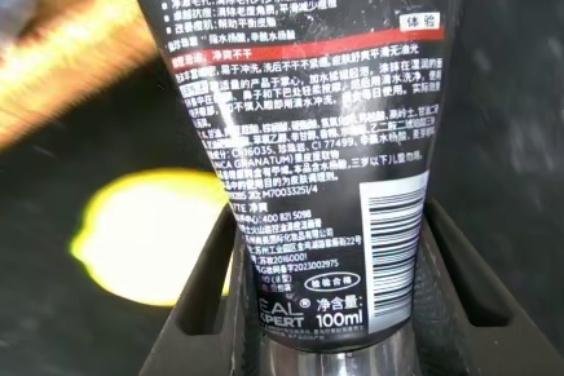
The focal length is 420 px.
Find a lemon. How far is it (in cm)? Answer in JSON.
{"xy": [151, 239], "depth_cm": 17.8}
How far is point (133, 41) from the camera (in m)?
0.178
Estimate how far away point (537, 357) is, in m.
0.070
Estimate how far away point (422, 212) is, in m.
0.095
